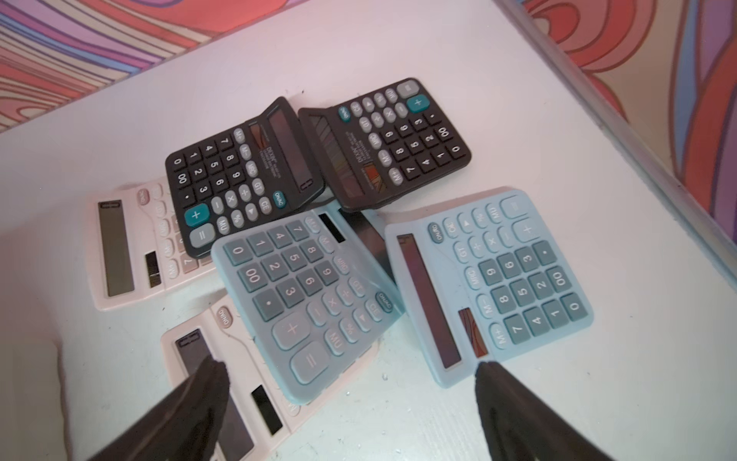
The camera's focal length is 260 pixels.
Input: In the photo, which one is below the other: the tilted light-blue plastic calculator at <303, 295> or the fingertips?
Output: the fingertips
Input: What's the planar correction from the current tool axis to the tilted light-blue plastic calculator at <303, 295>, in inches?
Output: left 1.6 inches / down 1.5 inches
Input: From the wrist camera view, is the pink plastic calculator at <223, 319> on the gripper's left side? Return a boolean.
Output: true
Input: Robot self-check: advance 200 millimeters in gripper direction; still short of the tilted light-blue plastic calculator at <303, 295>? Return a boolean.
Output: false
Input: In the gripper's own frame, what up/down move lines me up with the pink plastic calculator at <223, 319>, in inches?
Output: down 3.2 inches
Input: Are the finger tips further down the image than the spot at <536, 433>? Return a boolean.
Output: false
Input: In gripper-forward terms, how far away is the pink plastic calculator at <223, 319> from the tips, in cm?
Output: ~11.0 centimeters
